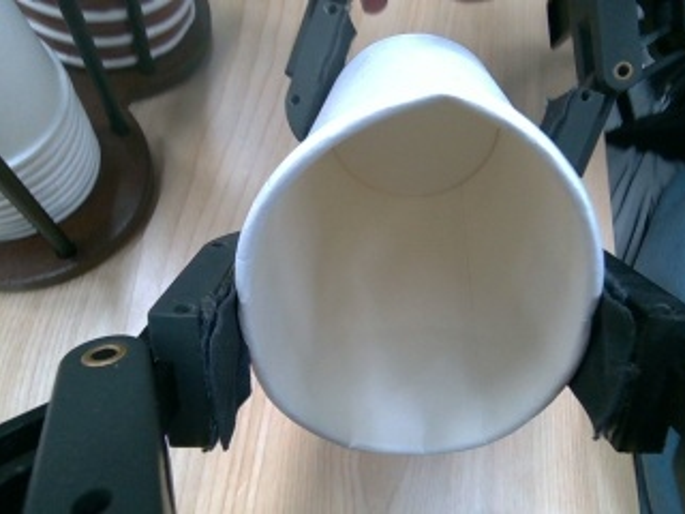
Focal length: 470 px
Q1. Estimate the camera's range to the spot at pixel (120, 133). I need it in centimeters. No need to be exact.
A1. About 22 cm from the camera.

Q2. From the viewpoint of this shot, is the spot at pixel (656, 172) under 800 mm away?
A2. Yes.

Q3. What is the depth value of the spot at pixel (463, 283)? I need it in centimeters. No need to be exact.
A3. Close to 11 cm.

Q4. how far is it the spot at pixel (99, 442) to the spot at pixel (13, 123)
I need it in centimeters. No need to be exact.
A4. The distance is about 15 cm.

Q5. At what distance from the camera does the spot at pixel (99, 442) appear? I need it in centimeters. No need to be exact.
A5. Maybe 5 cm.

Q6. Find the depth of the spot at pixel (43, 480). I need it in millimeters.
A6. It's 46 mm away.

